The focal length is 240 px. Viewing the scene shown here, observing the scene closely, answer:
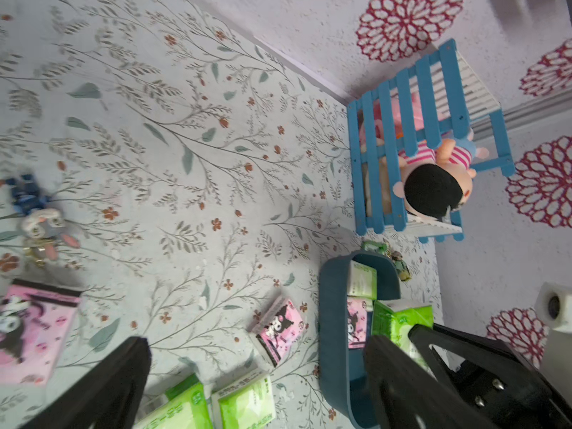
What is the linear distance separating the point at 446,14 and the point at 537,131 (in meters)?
0.473

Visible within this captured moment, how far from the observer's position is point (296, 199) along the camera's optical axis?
443mm

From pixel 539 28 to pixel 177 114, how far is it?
67.8 centimetres

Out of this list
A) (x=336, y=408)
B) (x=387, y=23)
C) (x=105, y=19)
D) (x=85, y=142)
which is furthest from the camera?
(x=387, y=23)

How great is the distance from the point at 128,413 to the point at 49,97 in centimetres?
31.5

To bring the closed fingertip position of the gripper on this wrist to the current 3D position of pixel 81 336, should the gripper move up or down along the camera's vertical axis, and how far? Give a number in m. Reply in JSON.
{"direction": "down", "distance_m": 0.064}

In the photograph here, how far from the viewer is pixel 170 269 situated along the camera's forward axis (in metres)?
0.285

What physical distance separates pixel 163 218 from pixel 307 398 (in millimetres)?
343

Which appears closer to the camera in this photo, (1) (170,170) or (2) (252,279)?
(1) (170,170)

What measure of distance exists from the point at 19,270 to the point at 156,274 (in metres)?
0.120

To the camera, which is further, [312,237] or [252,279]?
[312,237]

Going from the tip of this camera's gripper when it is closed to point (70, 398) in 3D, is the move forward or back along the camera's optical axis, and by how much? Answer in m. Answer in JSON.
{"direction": "back", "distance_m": 0.042}

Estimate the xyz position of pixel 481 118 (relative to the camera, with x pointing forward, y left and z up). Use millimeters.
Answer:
(661, -495, 230)

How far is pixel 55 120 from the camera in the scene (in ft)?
0.765

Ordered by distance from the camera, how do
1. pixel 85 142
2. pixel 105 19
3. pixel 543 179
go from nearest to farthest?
1. pixel 85 142
2. pixel 105 19
3. pixel 543 179

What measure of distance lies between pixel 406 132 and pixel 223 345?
48.2 cm

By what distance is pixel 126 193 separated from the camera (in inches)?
10.50

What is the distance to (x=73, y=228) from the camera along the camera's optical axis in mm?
229

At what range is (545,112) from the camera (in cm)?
66.8

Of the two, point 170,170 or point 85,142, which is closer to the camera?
point 85,142

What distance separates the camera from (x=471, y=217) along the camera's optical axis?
787 mm

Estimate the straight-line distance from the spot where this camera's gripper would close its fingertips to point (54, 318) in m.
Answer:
0.221

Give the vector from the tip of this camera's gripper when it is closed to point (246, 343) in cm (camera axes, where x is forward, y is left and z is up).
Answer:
(23.9, 4.8, -12.0)

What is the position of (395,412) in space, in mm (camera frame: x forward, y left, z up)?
(84, -36, -62)

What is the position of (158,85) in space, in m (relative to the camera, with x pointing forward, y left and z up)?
(0.312, 0.176, 0.166)

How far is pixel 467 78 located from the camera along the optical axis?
1.717 ft

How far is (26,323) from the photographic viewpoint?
7.18 inches
